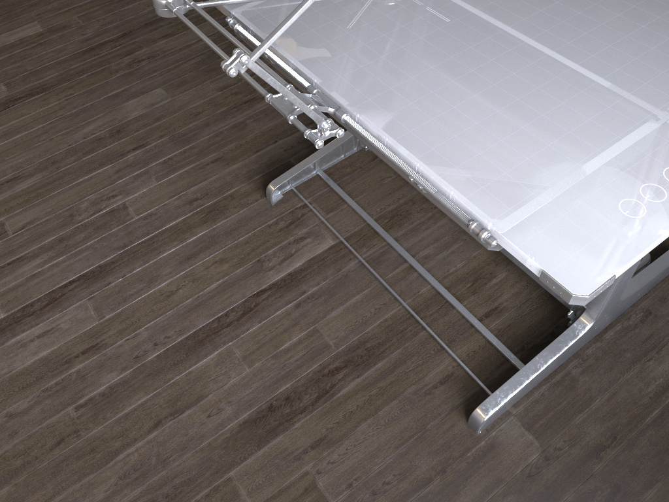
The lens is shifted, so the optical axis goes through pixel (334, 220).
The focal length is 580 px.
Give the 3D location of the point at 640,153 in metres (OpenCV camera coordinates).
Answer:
(0.55, -0.12, 1.04)

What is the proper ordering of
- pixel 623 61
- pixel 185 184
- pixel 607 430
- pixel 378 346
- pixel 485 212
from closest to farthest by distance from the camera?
pixel 485 212 < pixel 623 61 < pixel 607 430 < pixel 378 346 < pixel 185 184

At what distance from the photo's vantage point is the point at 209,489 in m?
1.48

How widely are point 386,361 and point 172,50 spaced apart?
1889 mm

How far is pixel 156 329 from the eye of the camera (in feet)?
5.89

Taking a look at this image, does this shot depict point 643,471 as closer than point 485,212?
No

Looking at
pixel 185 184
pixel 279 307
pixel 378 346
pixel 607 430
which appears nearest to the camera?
pixel 607 430

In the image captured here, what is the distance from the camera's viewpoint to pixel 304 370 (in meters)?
1.67

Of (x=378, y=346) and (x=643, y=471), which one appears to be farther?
(x=378, y=346)

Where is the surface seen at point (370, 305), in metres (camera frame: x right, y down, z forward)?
(0.11, 0.26, 1.79)

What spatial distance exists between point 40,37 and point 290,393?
237 centimetres

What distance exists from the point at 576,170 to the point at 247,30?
840 millimetres

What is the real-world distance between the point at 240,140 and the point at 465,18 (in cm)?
119

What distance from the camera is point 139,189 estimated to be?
2190 mm

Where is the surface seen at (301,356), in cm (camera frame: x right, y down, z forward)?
(-10, 40, 169)

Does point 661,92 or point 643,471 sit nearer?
point 661,92

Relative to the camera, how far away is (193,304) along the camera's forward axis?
72.4 inches

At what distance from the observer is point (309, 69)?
127 centimetres

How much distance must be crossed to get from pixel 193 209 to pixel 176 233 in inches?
4.7

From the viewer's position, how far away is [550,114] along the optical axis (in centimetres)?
112

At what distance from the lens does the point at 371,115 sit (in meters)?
1.16

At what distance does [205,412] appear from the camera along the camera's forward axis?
1.61 m

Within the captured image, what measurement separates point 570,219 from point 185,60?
2195 millimetres
